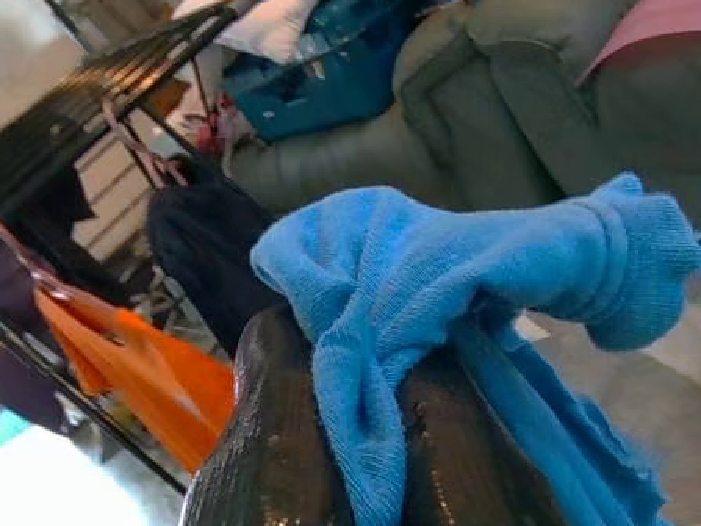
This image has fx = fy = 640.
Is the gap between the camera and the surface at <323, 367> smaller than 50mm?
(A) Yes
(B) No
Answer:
(B)
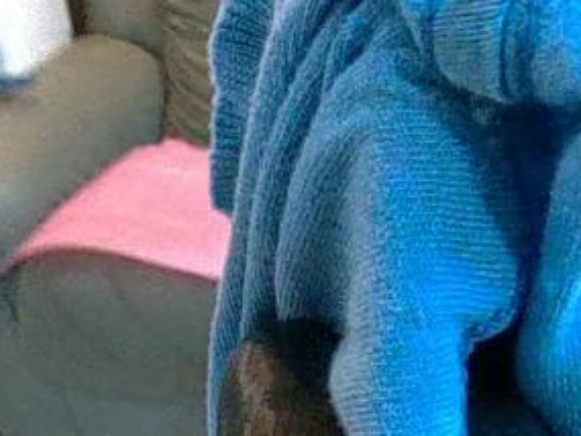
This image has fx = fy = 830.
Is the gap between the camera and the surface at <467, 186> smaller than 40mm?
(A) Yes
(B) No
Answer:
(B)
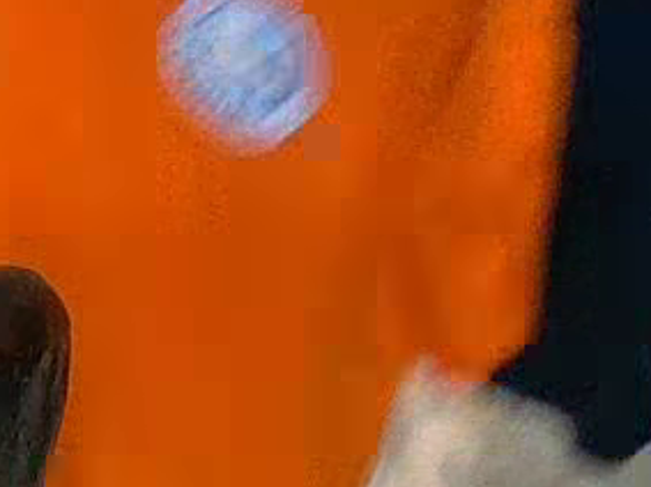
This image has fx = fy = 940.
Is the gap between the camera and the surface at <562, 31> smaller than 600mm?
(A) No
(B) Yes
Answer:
(B)
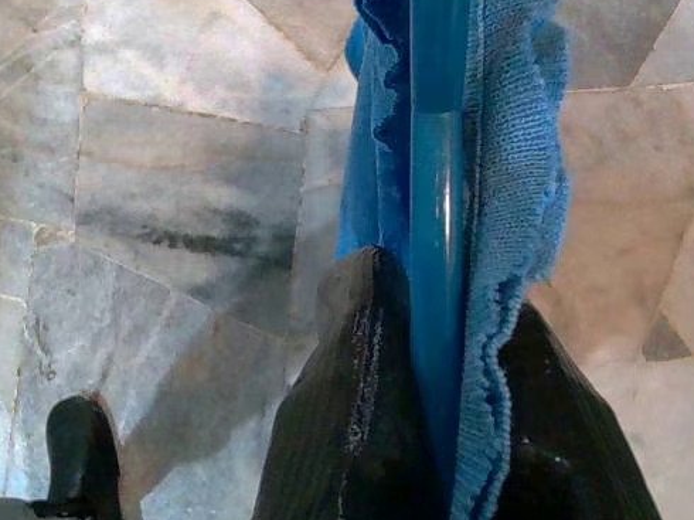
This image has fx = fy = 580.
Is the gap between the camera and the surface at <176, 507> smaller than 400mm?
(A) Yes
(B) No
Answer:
(B)
